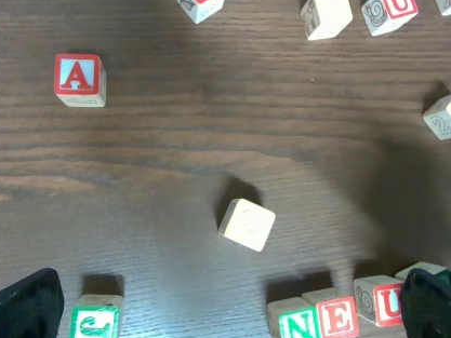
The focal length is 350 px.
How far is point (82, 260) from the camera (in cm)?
26.0
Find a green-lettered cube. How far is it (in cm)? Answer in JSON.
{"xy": [97, 315], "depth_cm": 22.9}
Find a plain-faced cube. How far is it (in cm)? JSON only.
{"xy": [326, 12], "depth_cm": 28.7}
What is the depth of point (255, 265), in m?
0.283
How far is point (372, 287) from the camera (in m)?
0.270
